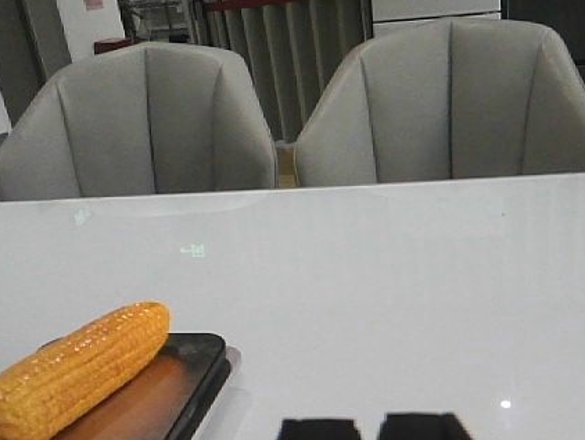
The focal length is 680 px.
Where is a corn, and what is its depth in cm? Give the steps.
Position in the image: (50, 387)
Endpoints: (53, 343), (94, 405)
Apparent size = √((94 − 53)² + (405 − 343)²) = 74 px
Physical size ≈ 4.3 cm
Depth = focal length × physical size ÷ apparent size = 680 × 4.3 ÷ 74 = 39.5 cm
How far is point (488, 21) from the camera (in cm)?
110.5
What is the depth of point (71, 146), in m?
1.178
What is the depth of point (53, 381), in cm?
38.1
